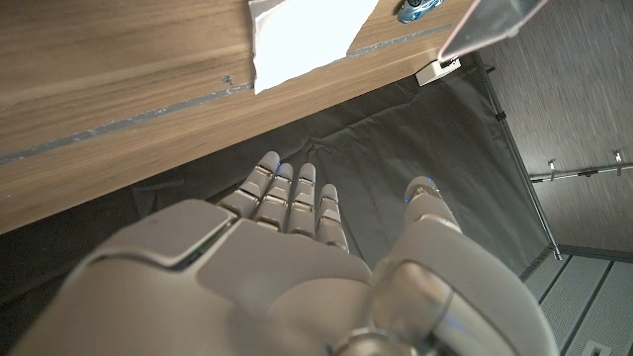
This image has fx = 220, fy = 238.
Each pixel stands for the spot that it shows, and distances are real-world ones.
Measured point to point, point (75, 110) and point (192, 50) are 10.7 centimeters apart.
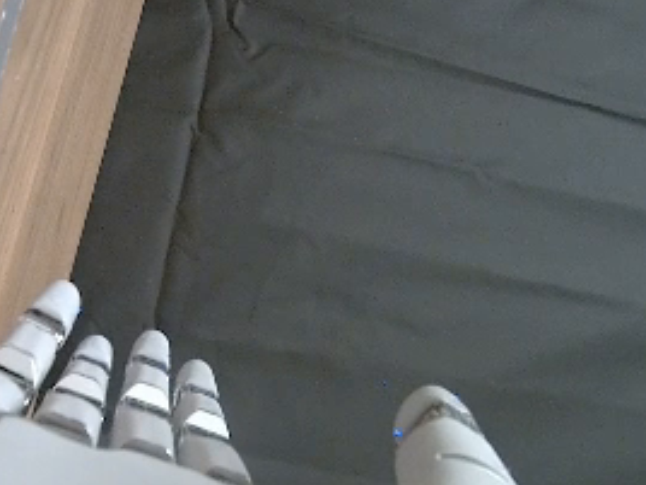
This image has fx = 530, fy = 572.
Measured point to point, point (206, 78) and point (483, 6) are 27.5 centimeters apart.
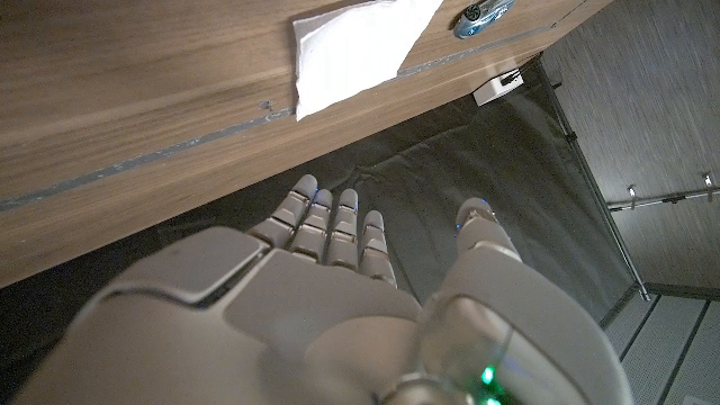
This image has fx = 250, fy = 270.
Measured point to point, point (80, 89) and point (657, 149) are 209.9 centimeters apart.
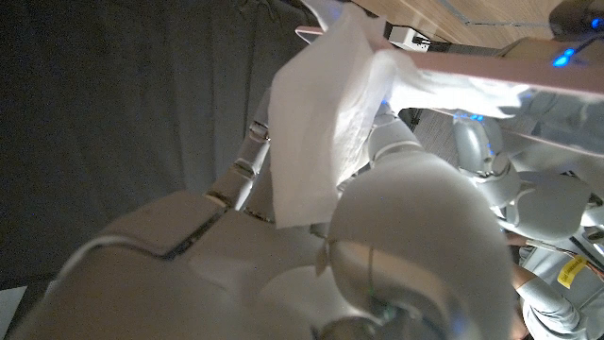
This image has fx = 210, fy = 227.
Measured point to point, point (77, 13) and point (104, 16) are 3.6 centimeters apart.
